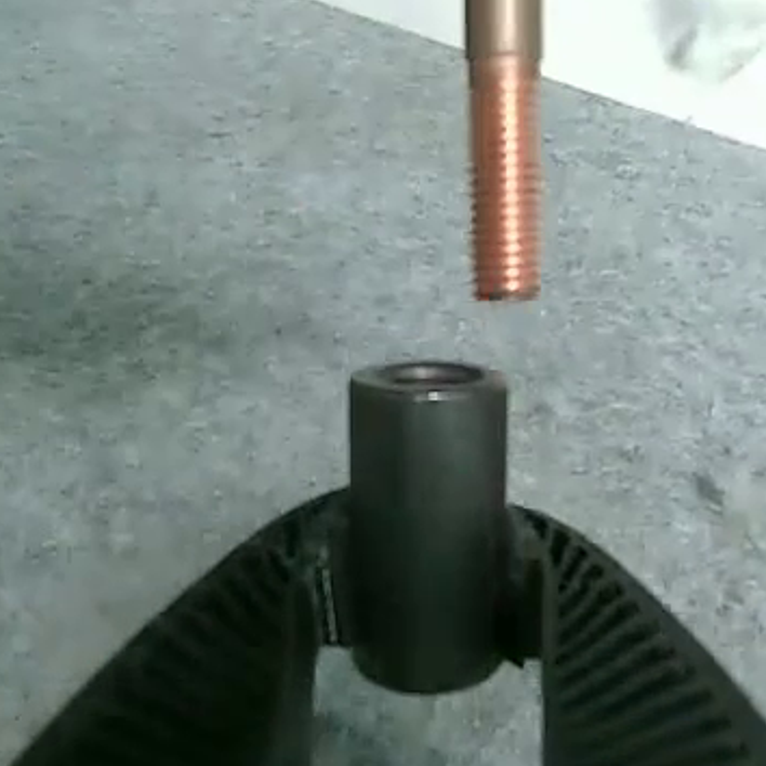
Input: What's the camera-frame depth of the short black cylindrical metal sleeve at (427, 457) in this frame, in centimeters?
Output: roughly 11.0 centimeters
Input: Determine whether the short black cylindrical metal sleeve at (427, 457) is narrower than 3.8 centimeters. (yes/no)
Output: yes
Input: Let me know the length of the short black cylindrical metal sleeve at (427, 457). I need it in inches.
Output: roughly 1.5 inches
